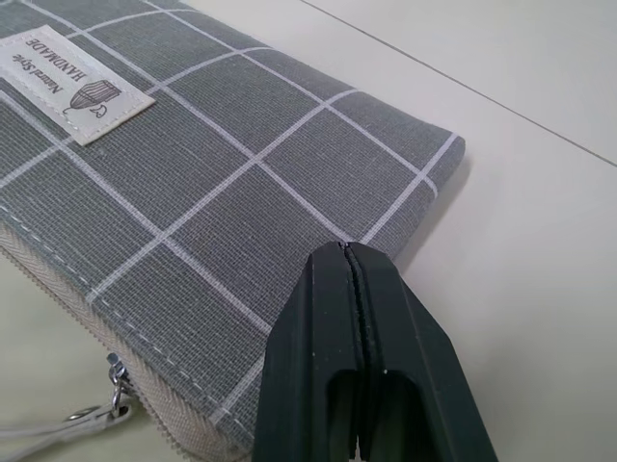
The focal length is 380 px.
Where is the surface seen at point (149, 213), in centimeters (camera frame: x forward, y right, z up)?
(10.3, -4.2, 0.5)

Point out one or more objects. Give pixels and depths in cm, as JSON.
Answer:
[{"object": "small white label", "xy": [74, 83], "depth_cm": 12.5}]

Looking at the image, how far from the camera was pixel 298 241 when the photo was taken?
0.106 meters

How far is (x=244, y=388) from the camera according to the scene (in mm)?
82

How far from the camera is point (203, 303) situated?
0.301ft

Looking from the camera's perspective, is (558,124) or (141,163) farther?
(558,124)

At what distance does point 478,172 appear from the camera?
0.151 metres

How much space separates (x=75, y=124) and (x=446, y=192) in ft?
0.414

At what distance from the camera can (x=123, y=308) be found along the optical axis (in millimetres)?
88

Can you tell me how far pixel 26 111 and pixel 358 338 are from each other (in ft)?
0.392

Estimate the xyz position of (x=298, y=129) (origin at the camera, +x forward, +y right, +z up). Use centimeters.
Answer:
(13.0, -0.2, 3.4)

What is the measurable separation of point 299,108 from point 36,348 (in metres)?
0.108

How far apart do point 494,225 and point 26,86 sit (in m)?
0.164

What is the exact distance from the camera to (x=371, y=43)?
21.6cm

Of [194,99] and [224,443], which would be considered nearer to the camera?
[224,443]

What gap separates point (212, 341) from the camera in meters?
0.087

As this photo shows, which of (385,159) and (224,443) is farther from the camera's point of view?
(385,159)

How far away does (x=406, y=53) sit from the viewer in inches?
8.44
